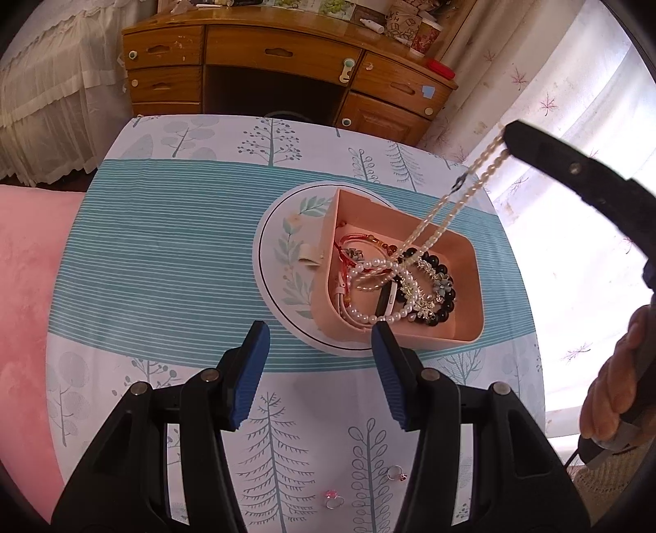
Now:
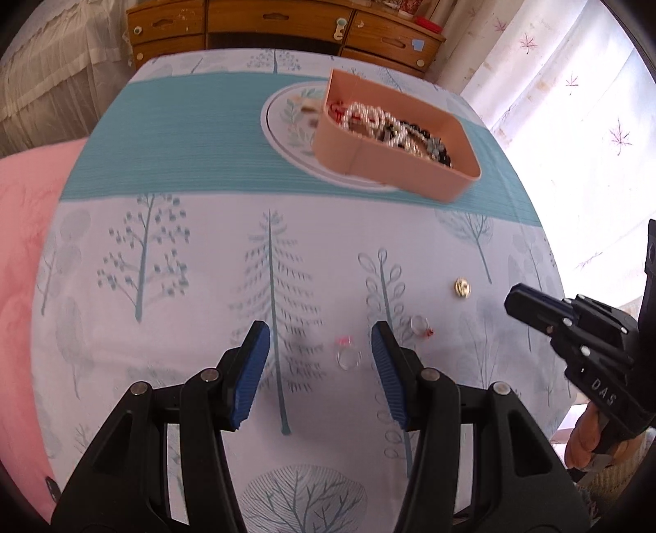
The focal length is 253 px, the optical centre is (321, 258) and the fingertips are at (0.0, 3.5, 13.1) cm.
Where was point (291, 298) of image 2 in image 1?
[290, 467]
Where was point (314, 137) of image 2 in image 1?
[312, 289]
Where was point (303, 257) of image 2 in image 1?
[300, 435]
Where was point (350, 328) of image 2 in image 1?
[337, 483]
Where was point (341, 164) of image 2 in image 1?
[339, 337]
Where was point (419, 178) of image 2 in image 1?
[418, 346]
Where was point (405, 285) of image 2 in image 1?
[387, 446]
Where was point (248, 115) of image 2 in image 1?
[239, 247]
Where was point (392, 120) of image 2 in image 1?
[401, 269]
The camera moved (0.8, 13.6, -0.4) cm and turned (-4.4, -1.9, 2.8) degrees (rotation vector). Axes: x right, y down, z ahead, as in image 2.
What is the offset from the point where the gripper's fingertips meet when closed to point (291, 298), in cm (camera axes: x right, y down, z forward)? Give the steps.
Match in image 1: (290, 467)
Lens distortion: too large to triangulate
Depth by eye ≈ 17.4 cm
Right of the camera = (x − centre x) × depth / focal length = (291 − 321) × 17.4 / 253 = -2.1 cm
Down from the camera = (y − centre y) × depth / focal length = (298 − 258) × 17.4 / 253 = 2.8 cm
From the fingertips = (right, down, depth) − fingertips = (-2.1, 2.8, 17.4) − (0.0, 3.5, 13.1) = (-2.1, -0.7, 4.3) cm
Between the fingers? no
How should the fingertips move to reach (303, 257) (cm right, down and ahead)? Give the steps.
Match in image 1: (300, 435)
Lens distortion: too large to triangulate
Depth by eye ≈ 18.8 cm
Right of the camera = (x − centre x) × depth / focal length = (303 − 321) × 18.8 / 253 = -1.3 cm
Down from the camera = (y − centre y) × depth / focal length = (257 − 258) × 18.8 / 253 = -0.1 cm
From the fingertips = (right, down, depth) − fingertips = (-1.3, -0.1, 18.8) − (0.0, 3.5, 13.1) = (-1.3, -3.6, 5.7) cm
Between the fingers? no
